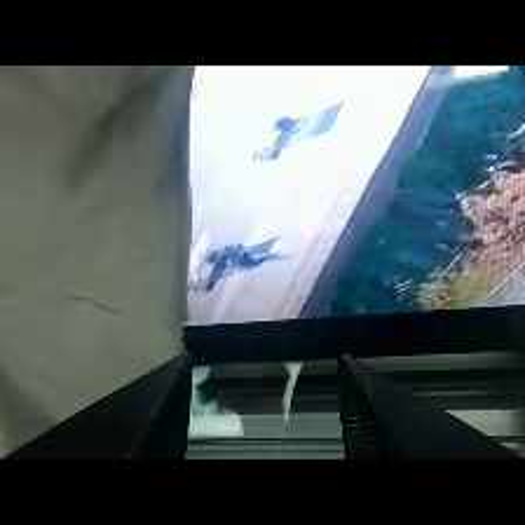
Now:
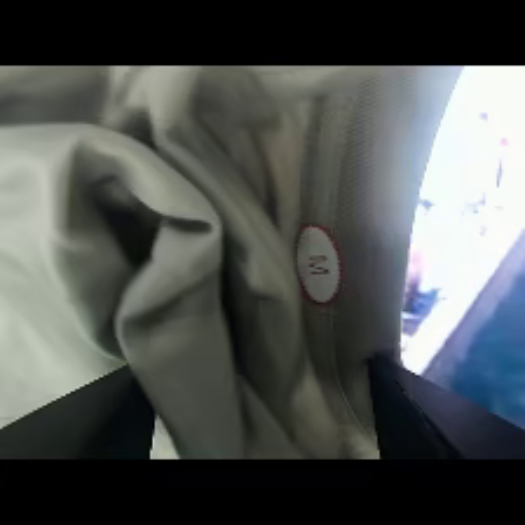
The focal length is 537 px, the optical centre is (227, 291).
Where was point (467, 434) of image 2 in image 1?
on the gripper
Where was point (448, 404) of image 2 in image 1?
on the gripper
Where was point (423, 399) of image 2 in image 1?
on the gripper
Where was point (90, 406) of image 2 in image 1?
on the gripper
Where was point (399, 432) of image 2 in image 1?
on the gripper
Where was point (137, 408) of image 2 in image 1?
on the gripper
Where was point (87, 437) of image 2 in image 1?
on the gripper
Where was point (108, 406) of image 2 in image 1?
on the gripper
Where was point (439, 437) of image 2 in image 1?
on the gripper
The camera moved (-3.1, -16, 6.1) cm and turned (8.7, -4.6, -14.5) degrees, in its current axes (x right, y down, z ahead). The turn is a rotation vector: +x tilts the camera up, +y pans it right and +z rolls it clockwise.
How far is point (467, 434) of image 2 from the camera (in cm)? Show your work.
Same point in image 1: it moves with the camera, so can't triangulate
Depth ≈ 11.0 cm
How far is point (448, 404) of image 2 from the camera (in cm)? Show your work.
Same point in image 1: it moves with the camera, so can't triangulate
Depth ≈ 12.5 cm
